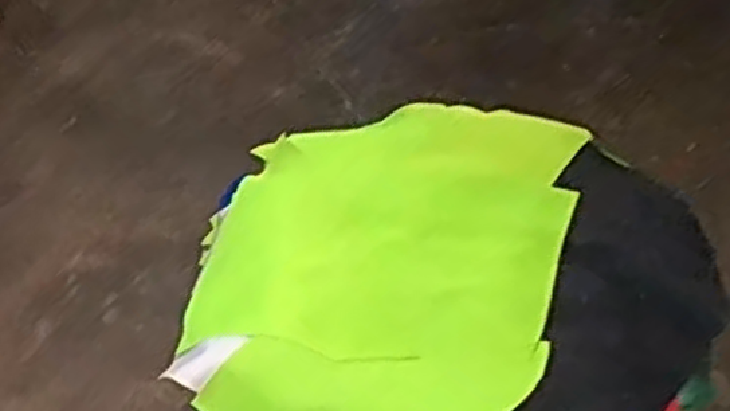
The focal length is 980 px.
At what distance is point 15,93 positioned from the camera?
143.5 cm

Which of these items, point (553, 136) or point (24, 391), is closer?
point (553, 136)

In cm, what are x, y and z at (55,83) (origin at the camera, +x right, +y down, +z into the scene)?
(-46.0, -18.3, 142.6)

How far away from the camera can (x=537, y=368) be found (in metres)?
0.615

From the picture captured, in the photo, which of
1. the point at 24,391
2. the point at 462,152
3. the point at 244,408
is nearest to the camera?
the point at 244,408

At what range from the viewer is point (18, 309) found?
1157 millimetres

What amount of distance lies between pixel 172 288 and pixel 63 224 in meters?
0.204

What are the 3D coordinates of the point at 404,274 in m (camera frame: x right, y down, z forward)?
(0.025, 0.046, 0.662)

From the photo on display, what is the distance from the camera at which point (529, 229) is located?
68.9 centimetres

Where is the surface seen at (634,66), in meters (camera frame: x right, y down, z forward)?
(0.278, -0.144, 1.111)

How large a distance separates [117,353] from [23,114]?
1.641 ft

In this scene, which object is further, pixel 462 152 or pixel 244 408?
pixel 462 152

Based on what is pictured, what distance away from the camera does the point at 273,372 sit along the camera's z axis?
0.592m

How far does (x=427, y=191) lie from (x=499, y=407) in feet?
0.533

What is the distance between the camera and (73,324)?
45.48 inches

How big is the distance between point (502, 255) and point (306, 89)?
72.6 cm

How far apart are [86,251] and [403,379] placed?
725 millimetres

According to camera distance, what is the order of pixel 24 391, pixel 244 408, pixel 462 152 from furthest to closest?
pixel 24 391 → pixel 462 152 → pixel 244 408

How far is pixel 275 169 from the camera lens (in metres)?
0.709

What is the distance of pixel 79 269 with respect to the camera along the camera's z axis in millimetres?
1198

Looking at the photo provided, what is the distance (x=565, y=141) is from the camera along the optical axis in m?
0.754

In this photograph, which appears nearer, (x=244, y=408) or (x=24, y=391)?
(x=244, y=408)

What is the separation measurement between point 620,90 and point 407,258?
59.1 cm
